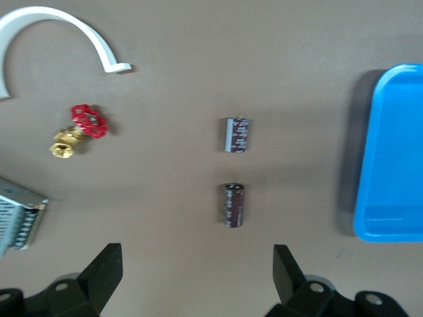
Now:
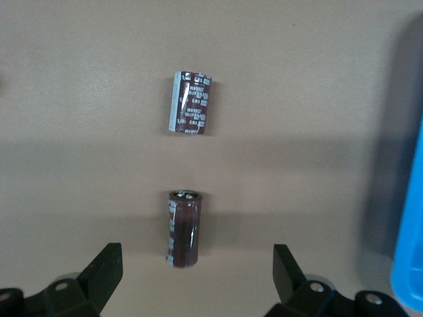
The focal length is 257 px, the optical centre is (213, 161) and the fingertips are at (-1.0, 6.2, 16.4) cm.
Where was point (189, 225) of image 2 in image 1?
[238, 203]
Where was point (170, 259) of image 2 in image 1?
[228, 223]
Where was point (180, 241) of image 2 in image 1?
[234, 212]
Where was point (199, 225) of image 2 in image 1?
[243, 202]
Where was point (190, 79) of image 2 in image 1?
[238, 123]
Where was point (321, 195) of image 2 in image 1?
[312, 180]
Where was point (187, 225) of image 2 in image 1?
[237, 203]
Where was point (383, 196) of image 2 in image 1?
[349, 176]
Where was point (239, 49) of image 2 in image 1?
[262, 99]
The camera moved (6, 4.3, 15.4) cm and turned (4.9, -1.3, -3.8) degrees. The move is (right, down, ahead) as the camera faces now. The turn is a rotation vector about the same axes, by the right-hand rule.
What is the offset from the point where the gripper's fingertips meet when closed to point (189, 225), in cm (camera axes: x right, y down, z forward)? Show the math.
Same point in image 1: (238, 203)
Lens distortion: small
Corrected for the turn = (238, 203) rotated by (-4.9, 1.3, 3.8) degrees = (241, 228)
Shift in x = 241 - 189 = 52 px
Pixels from centre = 241 - 213 = 28 px
Depth = (focal length * move right - pixels from centre * move ahead) / shift = (257 * 6 - 28 * 15.4) / 52 = (1542 - 431.2) / 52 = 1110.8 / 52 = 21.4 cm
Right of the camera = (x - centre x) * depth / focal length = (189 - 213) * 21.4 / 257 = -2.0 cm
Down from the camera = (y - centre y) * depth / focal length = (225 - 161) * 21.4 / 257 = 5.3 cm
From the fingertips = (right, down, depth) - fingertips = (-2.0, 5.3, 21.4) - (-1.0, 6.2, 16.4) = (-1.0, -0.9, 5.0) cm
Would closing now pinch that exact spot? no
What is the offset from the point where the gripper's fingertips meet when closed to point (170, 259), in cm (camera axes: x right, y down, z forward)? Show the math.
Same point in image 1: (228, 223)
Lens distortion: small
Corrected for the turn = (228, 223) rotated by (-4.9, 1.3, 3.8) degrees = (229, 248)
Shift in x = 229 - 170 = 59 px
Pixels from centre = 229 - 213 = 16 px
Depth = (focal length * move right - pixels from centre * move ahead) / shift = (257 * 6 - 16 * 15.4) / 59 = (1542 - 246.4) / 59 = 1295.6 / 59 = 22.0 cm
Right of the camera = (x - centre x) * depth / focal length = (170 - 213) * 22.0 / 257 = -3.7 cm
Down from the camera = (y - centre y) * depth / focal length = (259 - 161) * 22.0 / 257 = 8.4 cm
From the fingertips = (right, down, depth) - fingertips = (-3.7, 8.4, 22.0) - (-1.0, 6.2, 16.4) = (-2.7, 2.2, 5.6) cm
Would closing now pinch that exact spot? no
